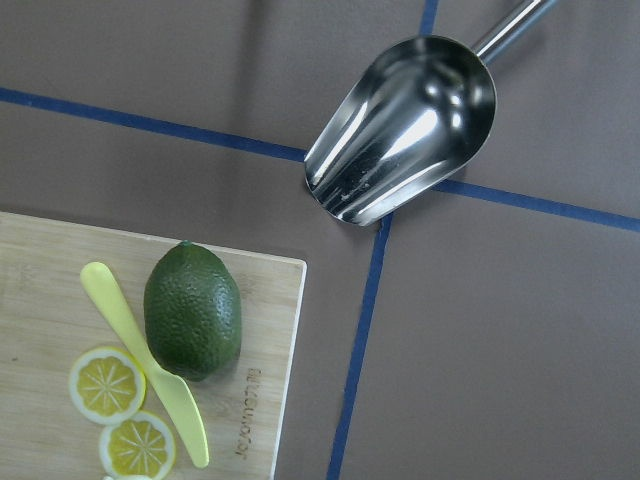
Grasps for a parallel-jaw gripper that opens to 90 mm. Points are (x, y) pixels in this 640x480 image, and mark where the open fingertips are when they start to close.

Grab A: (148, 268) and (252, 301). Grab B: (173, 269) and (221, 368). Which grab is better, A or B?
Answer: A

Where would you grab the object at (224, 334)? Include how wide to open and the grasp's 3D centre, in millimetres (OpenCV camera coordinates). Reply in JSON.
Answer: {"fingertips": [[137, 314], [255, 304]], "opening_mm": 81, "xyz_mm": [-86, 49, 320]}

